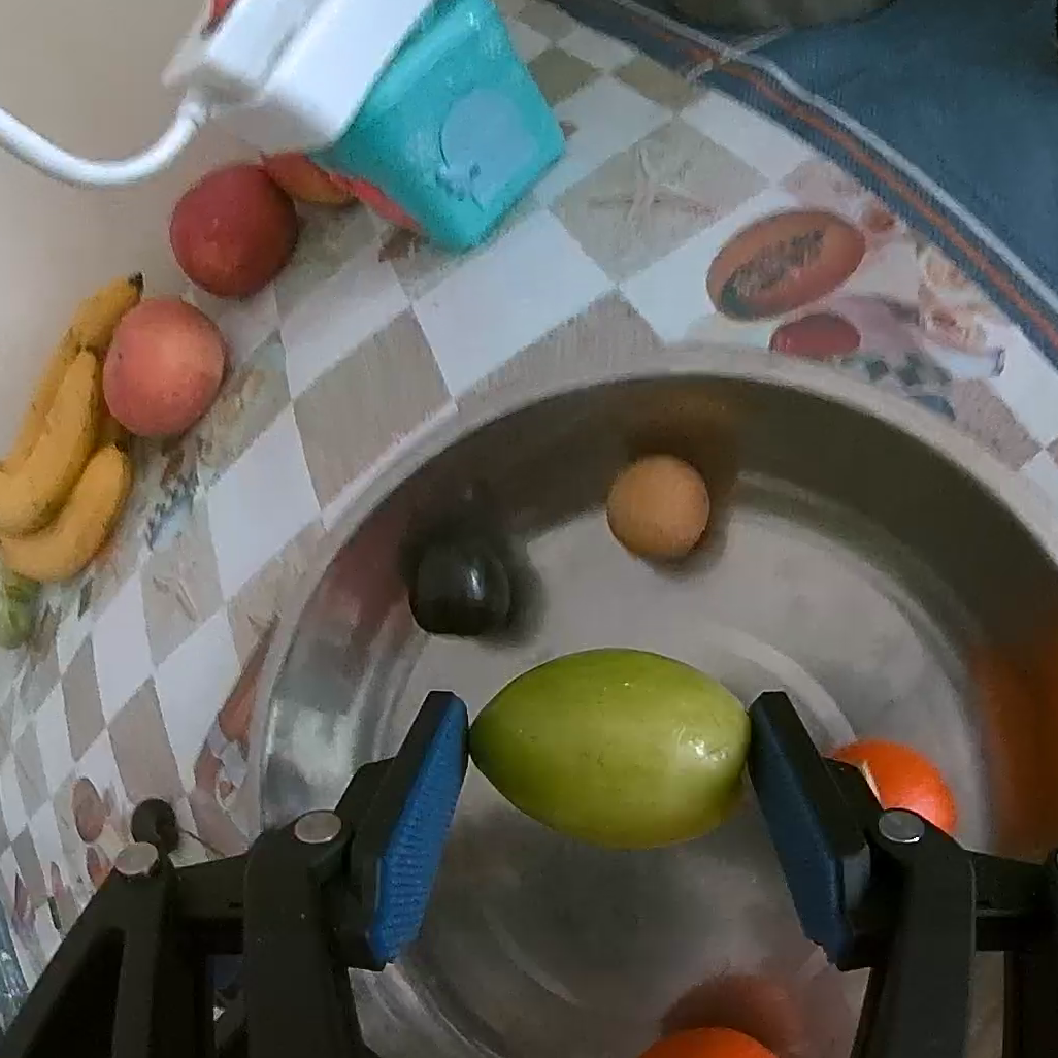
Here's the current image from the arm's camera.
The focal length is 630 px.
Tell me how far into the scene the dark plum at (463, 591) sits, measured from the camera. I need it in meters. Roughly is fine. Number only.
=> 0.17
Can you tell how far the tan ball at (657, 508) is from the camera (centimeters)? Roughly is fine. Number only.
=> 15
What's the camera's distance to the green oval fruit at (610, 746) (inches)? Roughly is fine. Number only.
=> 4
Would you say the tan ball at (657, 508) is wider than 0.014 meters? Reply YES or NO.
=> YES
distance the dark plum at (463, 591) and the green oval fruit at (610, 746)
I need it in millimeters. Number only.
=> 76
